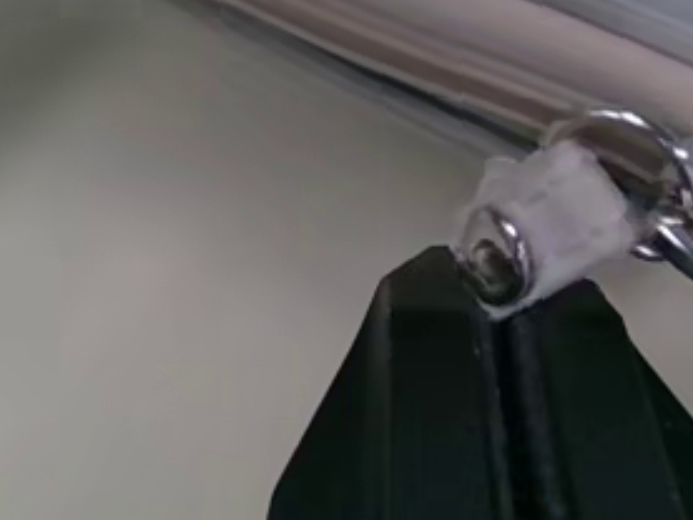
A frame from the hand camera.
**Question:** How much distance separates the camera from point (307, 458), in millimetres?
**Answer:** I'd say 68 mm.

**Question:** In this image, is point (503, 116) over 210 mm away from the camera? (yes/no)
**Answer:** No.

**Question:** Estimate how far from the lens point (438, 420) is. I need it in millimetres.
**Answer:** Looks like 68 mm.

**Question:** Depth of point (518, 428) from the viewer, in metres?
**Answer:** Roughly 0.071 m from the viewpoint.

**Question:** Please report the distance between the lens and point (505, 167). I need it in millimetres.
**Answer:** It's 80 mm away.

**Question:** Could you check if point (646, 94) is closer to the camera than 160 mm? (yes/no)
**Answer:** Yes.

